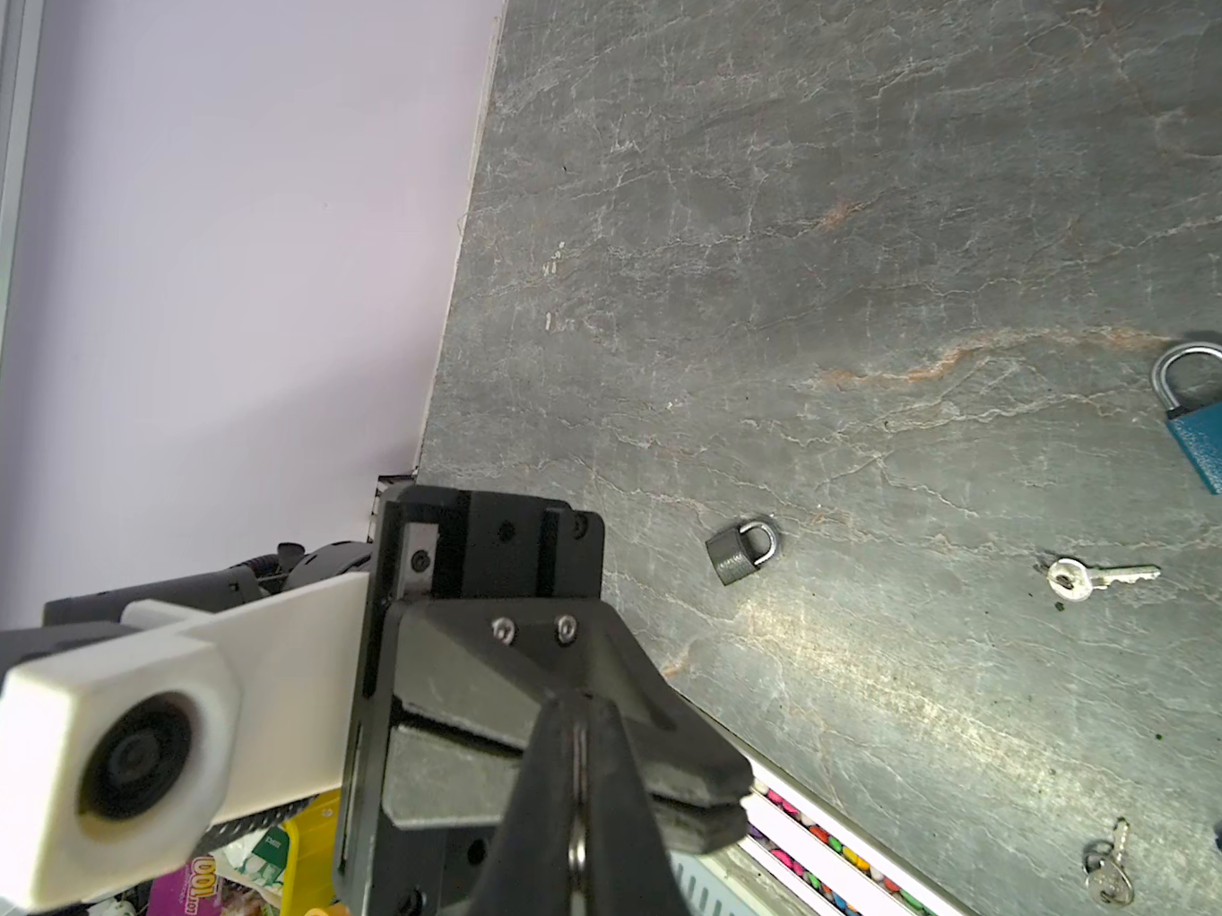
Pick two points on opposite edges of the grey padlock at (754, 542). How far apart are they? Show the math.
True size ≈ 5.2 cm
Edges: (712, 564), (778, 531)
Apparent size = √((778 - 712)² + (564 - 531)²) = 74 px
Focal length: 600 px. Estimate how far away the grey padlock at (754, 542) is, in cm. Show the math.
Depth = focal length × true size / apparent size = 600 × 5.2 / 74 = 42.2 cm
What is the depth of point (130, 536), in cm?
57.7
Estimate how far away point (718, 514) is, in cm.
44.8
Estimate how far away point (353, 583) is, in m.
0.168
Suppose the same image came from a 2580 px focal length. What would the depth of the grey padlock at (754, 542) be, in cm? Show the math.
Depth = focal length × true size / apparent size = 2580 × 5.2 / 74 = 181.3 cm
